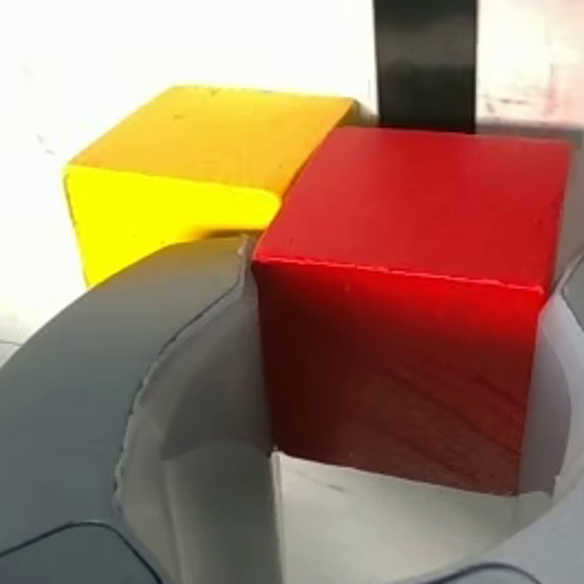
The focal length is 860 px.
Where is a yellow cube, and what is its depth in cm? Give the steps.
Location: (203, 161)
Edges: (72, 206), (350, 115)
Size in the image = √((350 - 72)² + (206 - 115)²) = 293 px
Actual size ≈ 5.2 cm
Depth = focal length · actual size / size in the image = 860 · 5.2 / 293 = 15.3 cm
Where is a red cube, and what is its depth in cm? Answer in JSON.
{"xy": [404, 258], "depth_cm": 11.0}
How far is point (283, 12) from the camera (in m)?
0.157
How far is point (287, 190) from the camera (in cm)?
12.9
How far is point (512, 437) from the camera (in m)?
0.115
